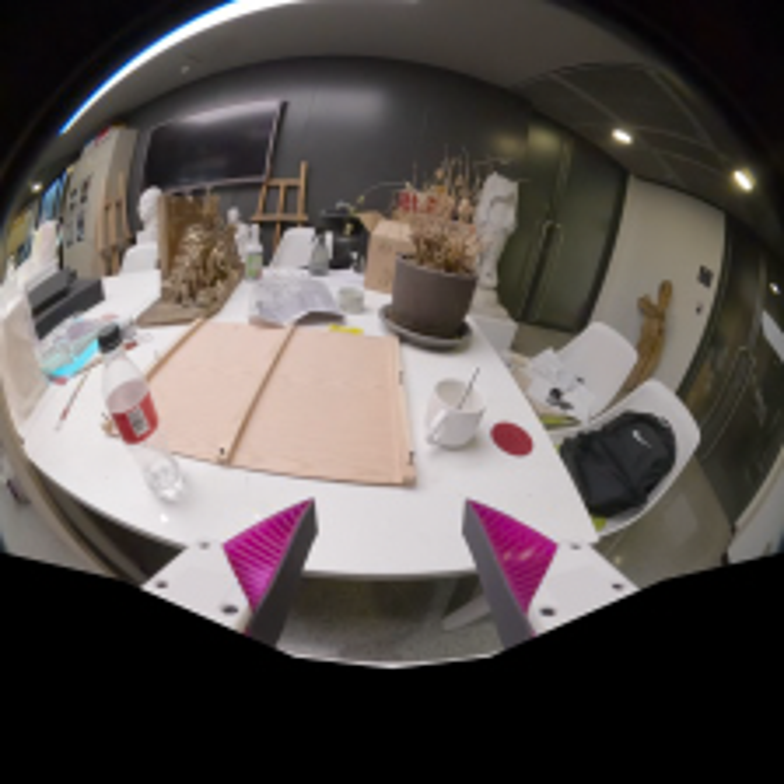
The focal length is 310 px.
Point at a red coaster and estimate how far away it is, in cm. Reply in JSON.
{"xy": [512, 439], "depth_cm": 54.9}
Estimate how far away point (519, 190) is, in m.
2.475
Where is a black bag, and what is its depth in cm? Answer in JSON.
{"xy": [617, 467], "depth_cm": 75.1}
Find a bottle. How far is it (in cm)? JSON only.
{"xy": [152, 460], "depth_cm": 26.7}
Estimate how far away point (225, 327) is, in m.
0.713
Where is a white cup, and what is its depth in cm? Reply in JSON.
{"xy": [449, 428], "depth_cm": 46.7}
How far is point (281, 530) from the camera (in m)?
0.115
